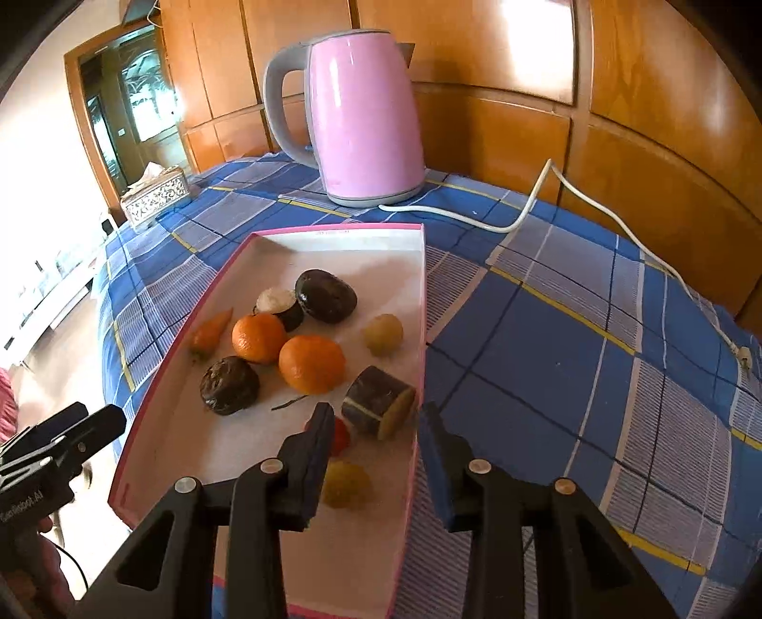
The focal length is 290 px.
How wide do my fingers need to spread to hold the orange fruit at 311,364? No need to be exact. Around 4 cm
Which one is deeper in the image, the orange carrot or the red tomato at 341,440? The orange carrot
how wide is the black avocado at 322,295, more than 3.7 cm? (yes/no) Yes
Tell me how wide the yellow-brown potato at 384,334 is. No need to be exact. Around 3 cm
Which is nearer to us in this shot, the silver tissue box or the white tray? The white tray
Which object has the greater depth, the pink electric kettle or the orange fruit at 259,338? The pink electric kettle
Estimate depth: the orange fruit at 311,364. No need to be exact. Around 16 cm
